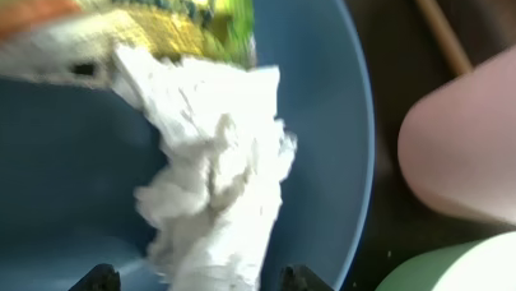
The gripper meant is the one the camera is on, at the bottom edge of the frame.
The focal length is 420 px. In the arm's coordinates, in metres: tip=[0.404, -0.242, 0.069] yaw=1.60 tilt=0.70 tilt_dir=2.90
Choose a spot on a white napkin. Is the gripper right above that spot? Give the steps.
White napkin: at (209, 203)
Going straight down, the gripper lands at: (172, 274)
Offset right in the image ≈ 0.014 m
Offset up in the image ≈ 0.022 m
Image right, in the arm's axes = (cos(yaw), sin(yaw)) = (cos(1.60), sin(1.60)) = (-0.029, 1.000)
Image up, in the arm's axes = (-sin(yaw), cos(yaw)) = (-1.000, -0.029)
Move = offset right * image right + offset up * image up = 0.014 * (-0.029, 1.000) + 0.022 * (-1.000, -0.029) = (-0.022, 0.013) m
Target = tip + move = (0.404, -0.242) + (-0.022, 0.013) = (0.382, -0.229) m
Length of the move = sqrt((-0.022)^2 + 0.013^2) = 0.026 m
Lined up (within 0.02 m)? 0.026 >= 0.02, so no
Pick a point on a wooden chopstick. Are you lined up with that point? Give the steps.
Wooden chopstick: at (458, 60)
Going straight down, the gripper lands at: (172, 274)
Offset right in the image ≈ 0.147 m
Offset up in the image ≈ 0.097 m
Image right, in the arm's axes = (cos(yaw), sin(yaw)) = (cos(1.60), sin(1.60)) = (-0.029, 1.000)
Image up, in the arm's axes = (-sin(yaw), cos(yaw)) = (-1.000, -0.029)
Move = offset right * image right + offset up * image up = 0.147 * (-0.029, 1.000) + 0.097 * (-1.000, -0.029) = (-0.101, 0.144) m
Target = tip + move = (0.404, -0.242) + (-0.101, 0.144) = (0.303, -0.098) m
Length of the move = sqrt((-0.101)^2 + 0.144^2) = 0.176 m
Lined up (within 0.02 m)? 0.176 >= 0.02, so no
